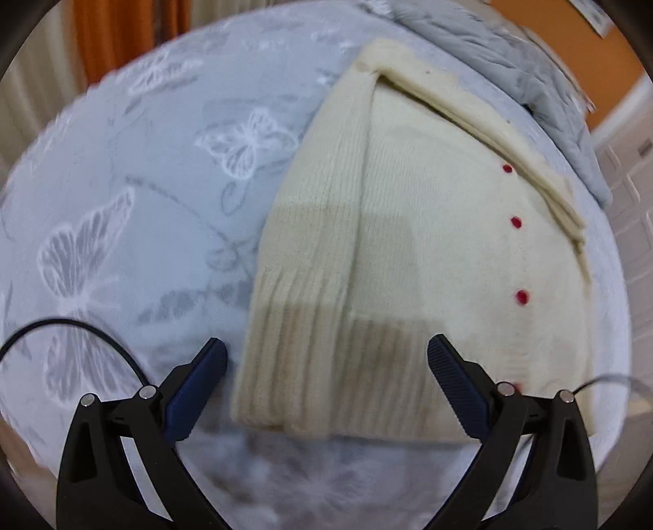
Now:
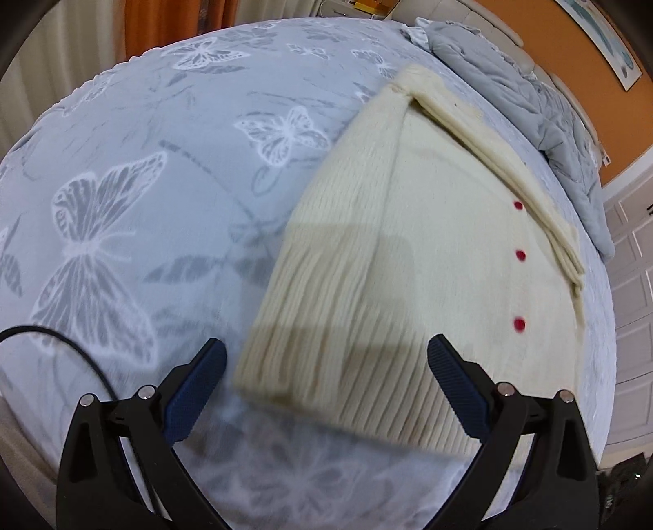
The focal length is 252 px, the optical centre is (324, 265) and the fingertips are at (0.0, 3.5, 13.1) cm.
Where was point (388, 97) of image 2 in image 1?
[354, 78]
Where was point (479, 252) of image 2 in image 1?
[472, 230]
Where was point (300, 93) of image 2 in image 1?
[260, 93]
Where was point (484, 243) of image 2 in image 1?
[476, 218]
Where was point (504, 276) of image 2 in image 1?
[501, 249]
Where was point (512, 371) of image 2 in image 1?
[519, 348]
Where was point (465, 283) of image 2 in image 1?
[459, 267]
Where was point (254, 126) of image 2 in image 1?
[215, 140]
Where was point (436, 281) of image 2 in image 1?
[427, 272]
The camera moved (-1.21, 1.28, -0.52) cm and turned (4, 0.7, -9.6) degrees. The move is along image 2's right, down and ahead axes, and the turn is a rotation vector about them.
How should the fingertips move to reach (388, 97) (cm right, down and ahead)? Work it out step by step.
Same point in image 1: (354, 78)
Lens distortion: too large to triangulate
Depth: about 21.4 cm
Right of the camera: about 6.7 cm
Down from the camera: about -17.4 cm
Offset = (right, down, depth) - fingertips = (6.7, -17.4, 21.4) - (0.0, 3.5, 13.1) = (6.7, -20.9, 8.3) cm
Would closing now pinch that exact spot? no
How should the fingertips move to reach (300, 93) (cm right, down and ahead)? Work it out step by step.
Same point in image 1: (260, 93)
Lens distortion: too large to triangulate
Depth: about 19.6 cm
Right of the camera: about -2.2 cm
Down from the camera: about -16.0 cm
Offset = (right, down, depth) - fingertips = (-2.2, -16.0, 19.6) - (0.0, 3.5, 13.1) = (-2.2, -19.5, 6.5) cm
Would closing now pinch that exact spot? no
